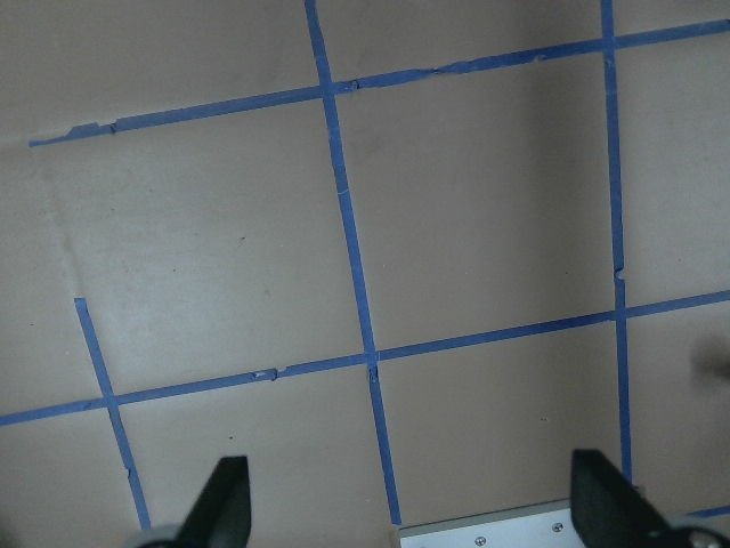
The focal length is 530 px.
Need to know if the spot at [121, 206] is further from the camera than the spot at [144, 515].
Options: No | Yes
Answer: No
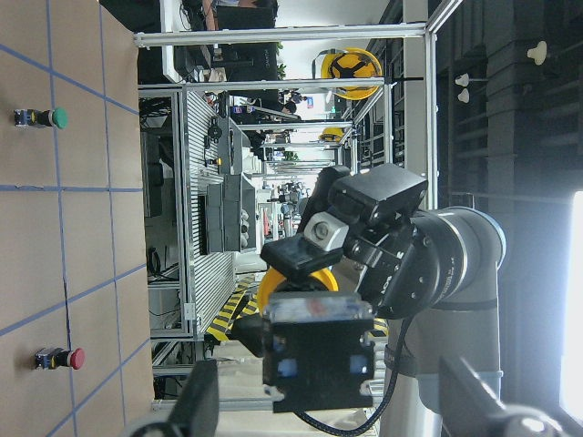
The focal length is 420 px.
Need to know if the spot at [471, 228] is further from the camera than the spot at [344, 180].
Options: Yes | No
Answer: Yes
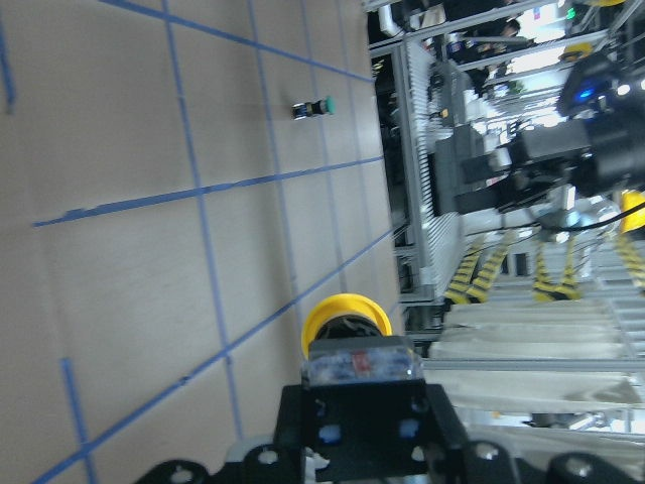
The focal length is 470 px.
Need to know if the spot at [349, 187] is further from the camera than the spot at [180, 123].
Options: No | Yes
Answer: Yes
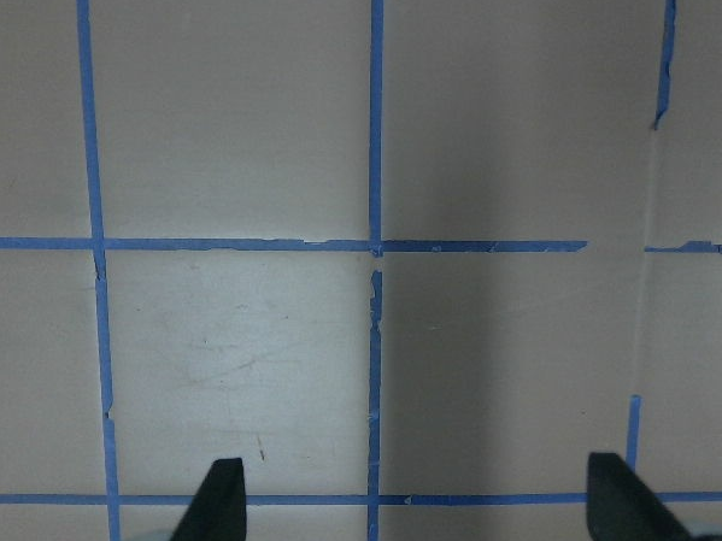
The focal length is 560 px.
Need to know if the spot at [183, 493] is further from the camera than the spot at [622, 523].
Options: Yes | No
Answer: Yes
